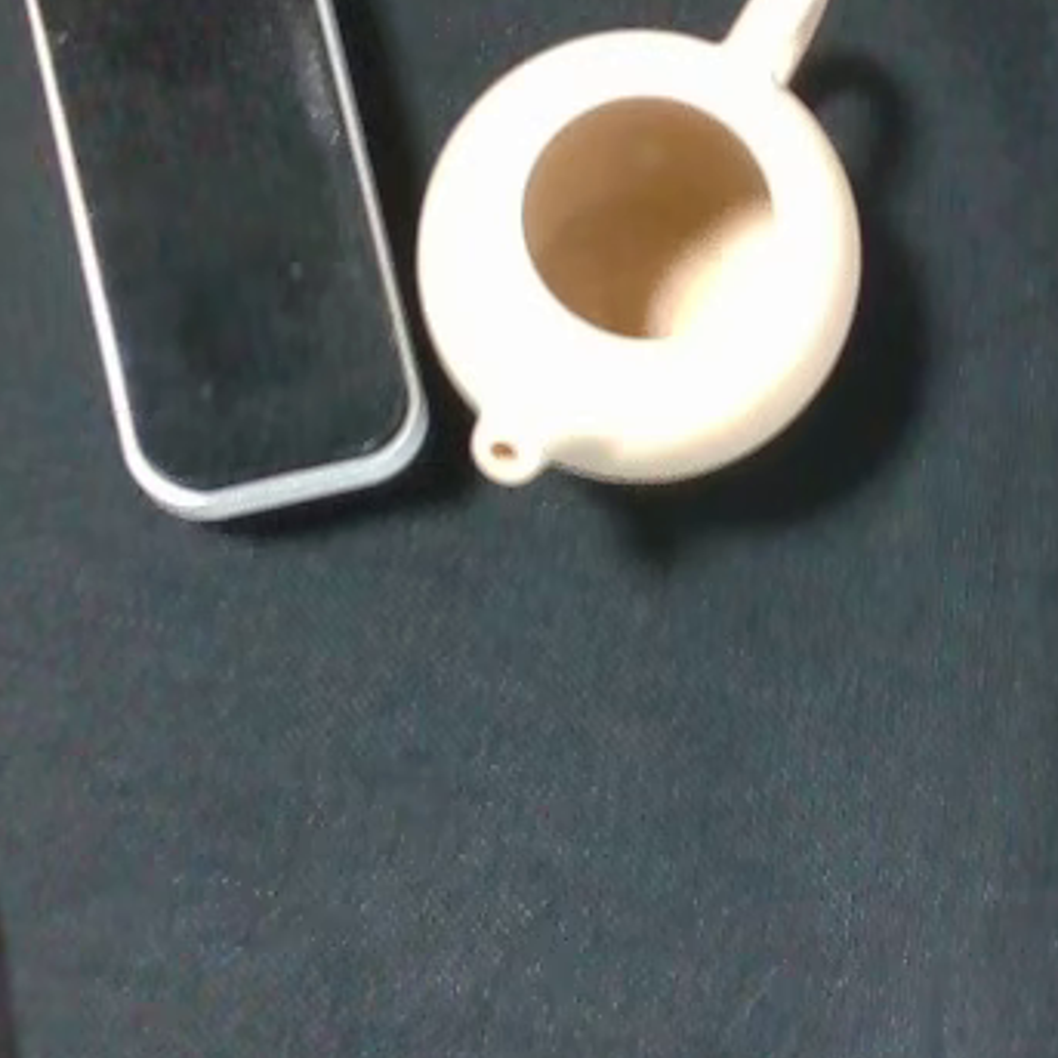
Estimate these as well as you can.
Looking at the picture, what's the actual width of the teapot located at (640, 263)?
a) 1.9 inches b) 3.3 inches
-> b
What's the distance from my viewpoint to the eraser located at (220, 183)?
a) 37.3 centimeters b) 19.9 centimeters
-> a
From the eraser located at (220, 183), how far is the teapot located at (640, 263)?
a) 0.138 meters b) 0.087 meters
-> b
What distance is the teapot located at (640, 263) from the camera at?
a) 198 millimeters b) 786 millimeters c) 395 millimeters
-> c
